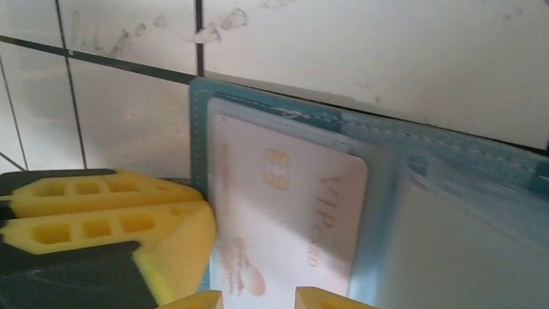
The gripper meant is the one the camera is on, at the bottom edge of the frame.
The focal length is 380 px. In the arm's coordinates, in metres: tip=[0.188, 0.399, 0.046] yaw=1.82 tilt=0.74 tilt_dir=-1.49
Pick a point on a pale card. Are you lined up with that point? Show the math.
Pale card: at (308, 213)
Where the gripper would land if it went straight down: (318, 261)
Gap right in the picture ≈ -0.004 m
Gap up in the picture ≈ 0.014 m
Picture right, in the arm's axes = (cos(yaw), sin(yaw)) = (cos(1.82), sin(1.82)) = (-0.247, 0.969)
Picture up, in the arm's axes = (-sin(yaw), cos(yaw)) = (-0.969, -0.247)
Move = gap right × picture right + gap up × picture up = -0.004 × (-0.247, 0.969) + 0.014 × (-0.969, -0.247) = (-0.013, -0.007) m
Target = tip + move = (0.188, 0.399) + (-0.013, -0.007) = (0.175, 0.392) m
Distance to move = √((-0.013)² + (-0.007)²) = 0.015 m
Lined up (within 0.02 m)? 0.015 < 0.02, so yes
